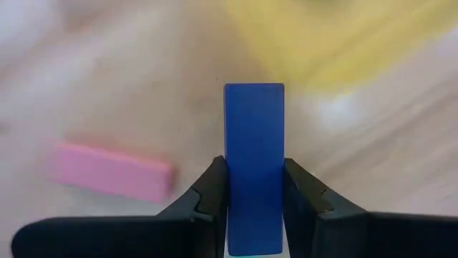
Is the pink block located at column 108, row 170 the wrong answer to 'which is more to the right in this image, the pink block located at column 108, row 170 or the blue block located at column 255, row 165?'
[A] no
[B] yes
B
Would it be incorrect to say the blue block located at column 255, row 165 sits farther from the lens than the pink block located at column 108, row 170?
[A] no
[B] yes
B
Along the image's horizontal, which way should someone push the pink block located at column 108, row 170 to move it toward the blue block located at column 255, row 165, left or right?
[A] right
[B] left
A
To touch the pink block located at column 108, row 170, would the camera have to travel farther than the blue block located at column 255, row 165 is from it?
[A] no
[B] yes
B
